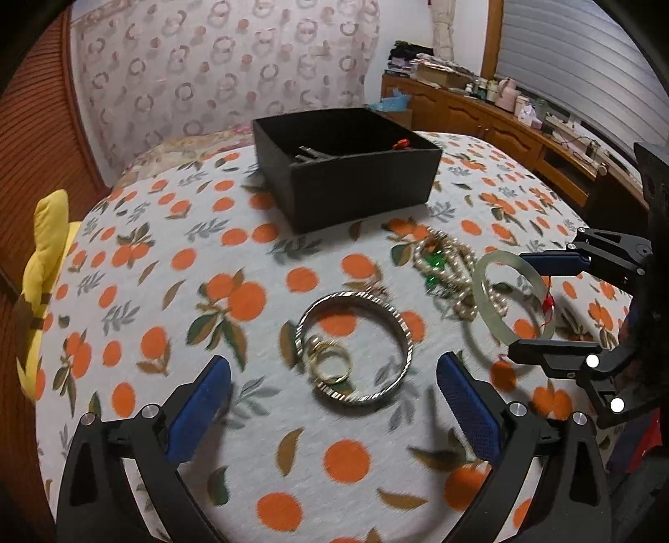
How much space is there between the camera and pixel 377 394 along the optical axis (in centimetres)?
11.2

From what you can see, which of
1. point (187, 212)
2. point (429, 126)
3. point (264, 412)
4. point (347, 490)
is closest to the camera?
point (347, 490)

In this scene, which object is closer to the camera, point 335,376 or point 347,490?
point 347,490

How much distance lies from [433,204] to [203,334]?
0.22m

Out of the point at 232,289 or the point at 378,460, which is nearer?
the point at 378,460

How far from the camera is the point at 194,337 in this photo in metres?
0.13

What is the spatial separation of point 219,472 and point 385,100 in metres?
2.08

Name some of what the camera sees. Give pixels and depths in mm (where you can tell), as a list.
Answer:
- orange-print table (176,267): 162 mm
- silver bangle (355,347)

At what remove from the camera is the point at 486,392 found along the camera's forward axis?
0.249 ft

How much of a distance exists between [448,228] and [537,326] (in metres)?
0.11

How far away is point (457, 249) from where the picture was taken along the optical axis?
0.18 m

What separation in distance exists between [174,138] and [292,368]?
2.15 m

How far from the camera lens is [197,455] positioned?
91mm

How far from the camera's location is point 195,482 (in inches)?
3.22

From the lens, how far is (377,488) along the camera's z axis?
88 mm

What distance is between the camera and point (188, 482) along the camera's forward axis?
8.1 cm

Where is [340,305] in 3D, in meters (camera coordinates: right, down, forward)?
(0.003, 0.013, 0.149)

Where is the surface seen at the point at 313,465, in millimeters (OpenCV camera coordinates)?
(-9, 82, 95)
